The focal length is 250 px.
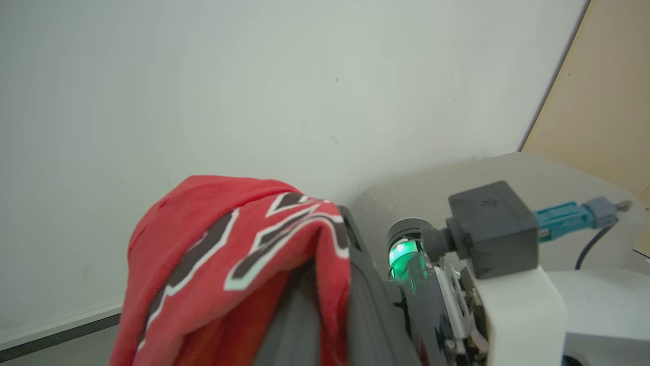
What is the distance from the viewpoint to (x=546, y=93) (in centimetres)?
137.1

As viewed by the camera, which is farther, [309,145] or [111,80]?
[309,145]

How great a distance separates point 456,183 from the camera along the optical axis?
722mm

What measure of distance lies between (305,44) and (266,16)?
100mm

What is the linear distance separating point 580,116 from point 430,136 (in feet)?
3.312

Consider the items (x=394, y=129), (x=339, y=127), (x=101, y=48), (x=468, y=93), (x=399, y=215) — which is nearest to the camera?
(x=101, y=48)

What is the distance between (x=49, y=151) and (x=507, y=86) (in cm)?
154.2

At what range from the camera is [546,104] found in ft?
4.447

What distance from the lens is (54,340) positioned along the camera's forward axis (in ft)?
1.767

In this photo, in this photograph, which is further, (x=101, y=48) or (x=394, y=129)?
(x=394, y=129)

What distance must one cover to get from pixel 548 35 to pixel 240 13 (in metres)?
1.416

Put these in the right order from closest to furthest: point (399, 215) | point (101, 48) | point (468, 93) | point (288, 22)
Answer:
1. point (101, 48)
2. point (288, 22)
3. point (399, 215)
4. point (468, 93)

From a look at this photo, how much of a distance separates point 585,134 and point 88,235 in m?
2.068

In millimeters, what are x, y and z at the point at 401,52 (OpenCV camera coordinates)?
(222, -410, 700)

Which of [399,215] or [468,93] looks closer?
[399,215]

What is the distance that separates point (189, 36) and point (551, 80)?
5.933ft

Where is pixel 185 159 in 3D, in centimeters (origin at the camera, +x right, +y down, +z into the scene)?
(-30.1, -7.6, 53.1)

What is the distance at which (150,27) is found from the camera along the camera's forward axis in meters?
0.402

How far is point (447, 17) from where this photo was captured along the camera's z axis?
72.3cm

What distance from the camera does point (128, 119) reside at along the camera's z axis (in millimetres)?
445

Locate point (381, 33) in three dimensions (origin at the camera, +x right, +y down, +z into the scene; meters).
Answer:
(0.149, -0.424, 0.638)

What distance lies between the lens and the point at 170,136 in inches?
19.51

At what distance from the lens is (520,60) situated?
1051 millimetres
